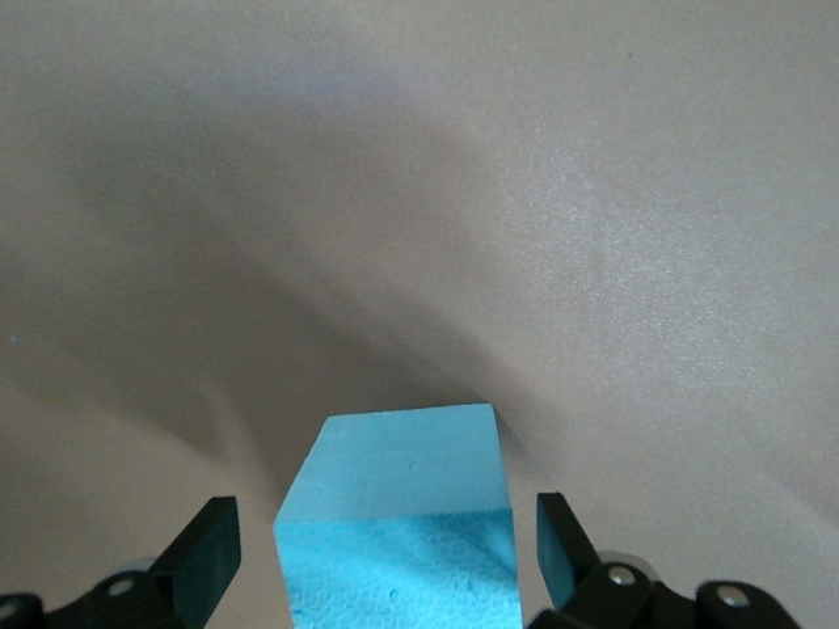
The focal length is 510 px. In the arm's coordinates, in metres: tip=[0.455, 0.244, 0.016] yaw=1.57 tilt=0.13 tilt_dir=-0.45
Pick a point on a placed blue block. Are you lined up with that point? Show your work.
Placed blue block: at (395, 523)
Spot straight below the gripper: (389, 501)
Gap right in the picture ≈ 0.007 m
Gap up in the picture ≈ 0.020 m, after correcting for the viewing angle (in raw pixels, the point is below the landing spot)
Picture right, in the arm's axes = (cos(yaw), sin(yaw)) = (cos(1.57), sin(1.57)) = (0.001, 1.000)
Picture up, in the arm's axes = (-sin(yaw), cos(yaw)) = (-1.000, 0.001)
Move = gap right * picture right + gap up * picture up = 0.007 * (0.001, 1.000) + 0.020 * (-1.000, 0.001) = (-0.020, 0.007) m
Target = tip + move = (0.455, 0.244) + (-0.020, 0.007) = (0.435, 0.251) m
Length of the move = sqrt((-0.020)^2 + 0.007^2) = 0.021 m
Lined up (within 0.02 m)? 0.021 >= 0.02, so no
